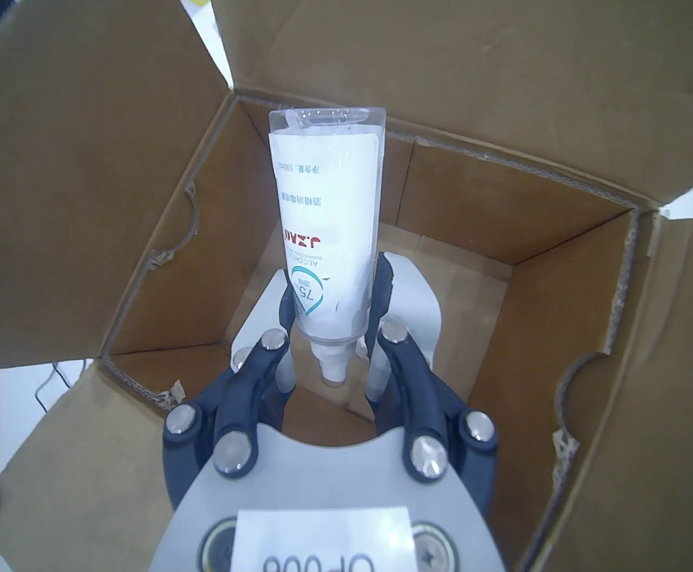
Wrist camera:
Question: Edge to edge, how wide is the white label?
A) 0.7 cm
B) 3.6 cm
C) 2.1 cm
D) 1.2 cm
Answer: B

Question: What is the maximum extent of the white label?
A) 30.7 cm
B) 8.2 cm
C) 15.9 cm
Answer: B

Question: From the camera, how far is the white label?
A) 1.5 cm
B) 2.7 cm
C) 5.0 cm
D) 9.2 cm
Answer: D

